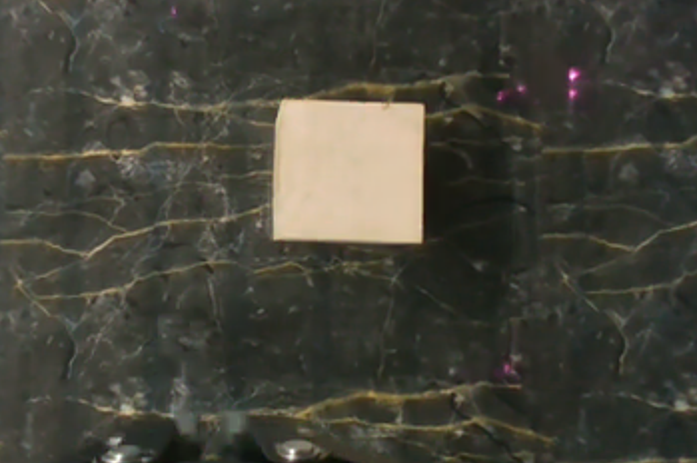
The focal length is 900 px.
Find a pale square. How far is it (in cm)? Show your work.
Location: (348, 142)
Endpoints: (273, 169), (421, 174)
Size in the image = sqrt((421 - 273)^2 + (174 - 169)^2) = 148 px
True size: about 6.1 cm
Distance from the camera = focal length * true size / size in the image = 900 * 6.1 / 148 = 37.1 cm
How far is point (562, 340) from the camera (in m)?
0.424
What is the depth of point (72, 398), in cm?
42.4
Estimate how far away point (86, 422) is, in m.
0.423
